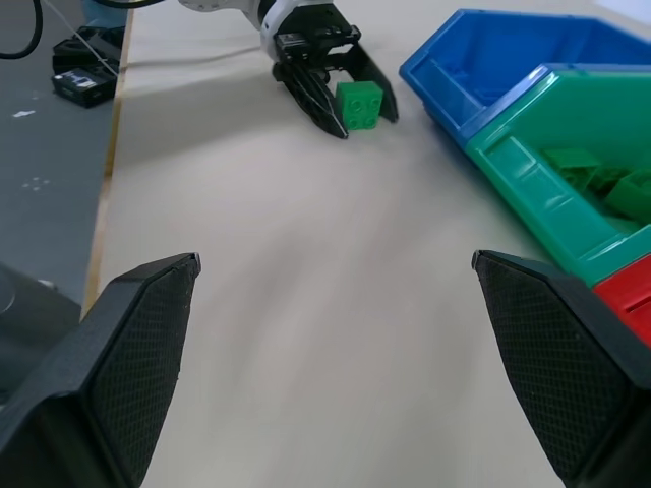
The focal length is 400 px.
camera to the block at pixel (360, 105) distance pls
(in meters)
0.302 meters
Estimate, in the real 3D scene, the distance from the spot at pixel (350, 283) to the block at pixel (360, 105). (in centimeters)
15.7 centimeters
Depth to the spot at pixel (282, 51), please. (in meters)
0.311 meters
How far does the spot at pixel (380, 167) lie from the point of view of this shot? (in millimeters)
285 millimeters
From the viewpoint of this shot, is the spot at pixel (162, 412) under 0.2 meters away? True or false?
True
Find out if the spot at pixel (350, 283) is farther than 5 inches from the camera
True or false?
True
